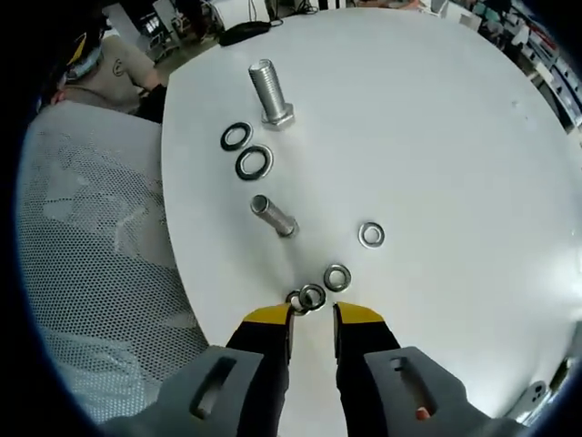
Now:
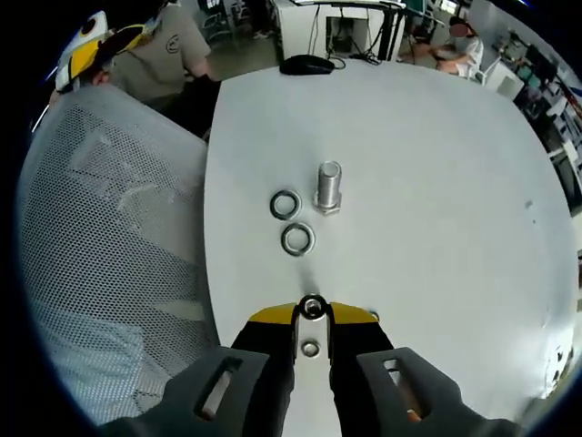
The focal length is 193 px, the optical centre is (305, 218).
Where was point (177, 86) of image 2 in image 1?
[134, 102]
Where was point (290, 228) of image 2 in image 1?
[244, 153]
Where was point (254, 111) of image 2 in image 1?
[200, 81]
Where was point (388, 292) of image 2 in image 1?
[384, 194]
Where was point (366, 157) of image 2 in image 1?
[315, 75]
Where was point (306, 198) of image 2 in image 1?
[256, 122]
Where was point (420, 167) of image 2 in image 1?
[378, 72]
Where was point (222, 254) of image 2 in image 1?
[181, 210]
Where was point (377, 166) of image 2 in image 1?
[329, 78]
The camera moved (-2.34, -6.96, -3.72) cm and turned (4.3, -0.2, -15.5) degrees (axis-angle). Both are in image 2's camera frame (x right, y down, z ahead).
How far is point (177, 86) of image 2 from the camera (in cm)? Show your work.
Same point in image 1: (134, 102)
Lens distortion: too large to triangulate
Depth by eye: about 51.1 cm
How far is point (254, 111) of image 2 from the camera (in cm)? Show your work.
Same point in image 1: (200, 81)
Lens distortion: too large to triangulate
Depth by eye: about 27.7 cm
